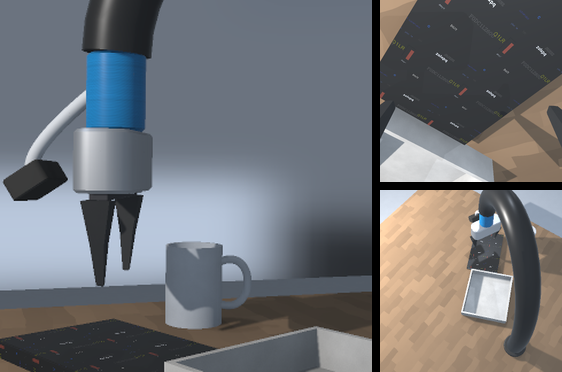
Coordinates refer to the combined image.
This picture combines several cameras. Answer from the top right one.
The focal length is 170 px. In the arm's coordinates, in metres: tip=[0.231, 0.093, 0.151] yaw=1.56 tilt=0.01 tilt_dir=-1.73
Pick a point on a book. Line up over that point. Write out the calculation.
Book: pixel (485, 49)
Going straight down, the gripper lands at: (472, 58)
Gap right in the image ≈ 0.012 m
Gap up in the image ≈ 0.010 m
Image right, in the arm's axes = (cos(yaw), sin(yaw)) = (cos(1.56), sin(1.56)) = (0.011, 1.000)
Image up, in the arm's axes = (-sin(yaw), cos(yaw)) = (-1.000, 0.011)
Move = gap right × image right + gap up × image up = 0.012 × (0.011, 1.000) + 0.010 × (-1.000, 0.011) = (-0.010, 0.012) m
Target = tip + move = (0.231, 0.093) + (-0.010, 0.012) = (0.221, 0.105) m
Length of the move = √((-0.010)² + 0.012²) = 0.016 m
Lined up before moving (within 0.02 m)? 0.016 < 0.02, so yes
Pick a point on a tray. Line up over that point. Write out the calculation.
Tray: pixel (419, 164)
Going straight down, the gripper lands at: (472, 58)
Gap right in the image ≈ -0.088 m
Gap up in the image ≈ -0.216 m
Image right, in the arm's axes = (cos(yaw), sin(yaw)) = (cos(1.56), sin(1.56)) = (0.011, 1.000)
Image up, in the arm's axes = (-sin(yaw), cos(yaw)) = (-1.000, 0.011)
Move = gap right × image right + gap up × image up = -0.088 × (0.011, 1.000) + (-0.216) × (-1.000, 0.011) = (0.215, -0.090) m
Target = tip + move = (0.231, 0.093) + (0.215, -0.090) = (0.446, 0.003) m
Length of the move = √(0.215² + (-0.090)²) = 0.233 m
Lined up before moving (within 0.02 m)? 0.233 ≥ 0.02, so no
